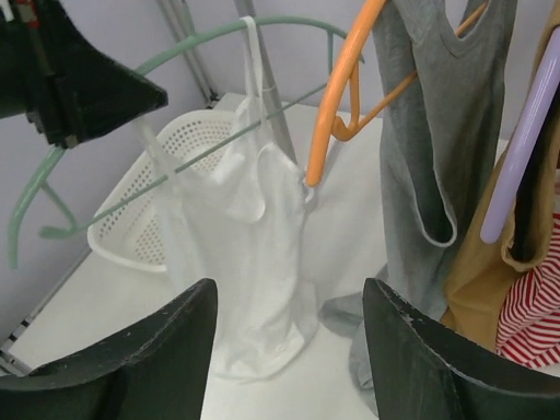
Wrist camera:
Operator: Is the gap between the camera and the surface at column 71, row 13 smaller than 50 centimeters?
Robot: No
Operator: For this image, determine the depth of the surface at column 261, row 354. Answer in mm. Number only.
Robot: 600
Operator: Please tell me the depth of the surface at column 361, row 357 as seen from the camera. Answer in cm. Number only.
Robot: 54.3
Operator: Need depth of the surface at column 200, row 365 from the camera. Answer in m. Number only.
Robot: 0.120
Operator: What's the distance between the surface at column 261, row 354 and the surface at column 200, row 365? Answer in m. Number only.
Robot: 0.506
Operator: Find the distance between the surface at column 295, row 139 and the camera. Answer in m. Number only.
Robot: 0.889
